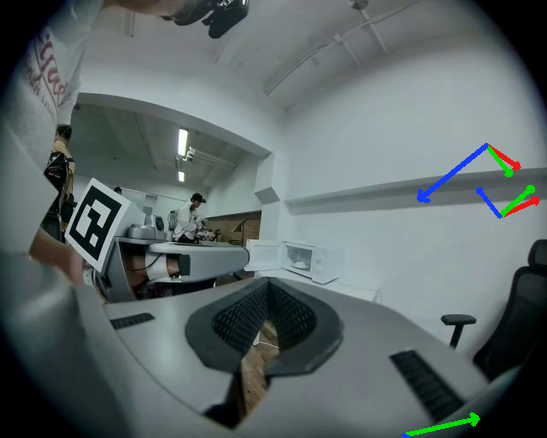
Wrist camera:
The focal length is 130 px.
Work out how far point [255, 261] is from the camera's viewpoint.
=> ~999 millimeters
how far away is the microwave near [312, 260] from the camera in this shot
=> ~886 millimeters
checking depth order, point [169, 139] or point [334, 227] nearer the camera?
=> point [334, 227]
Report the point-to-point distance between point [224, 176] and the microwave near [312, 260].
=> ~4418 millimeters
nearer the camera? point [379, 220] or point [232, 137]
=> point [379, 220]
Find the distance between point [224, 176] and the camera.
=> ~4424 millimeters
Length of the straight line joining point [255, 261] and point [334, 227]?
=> ~791 millimeters
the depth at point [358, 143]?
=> ~912 millimeters
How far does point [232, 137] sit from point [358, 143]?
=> ~1371 millimeters
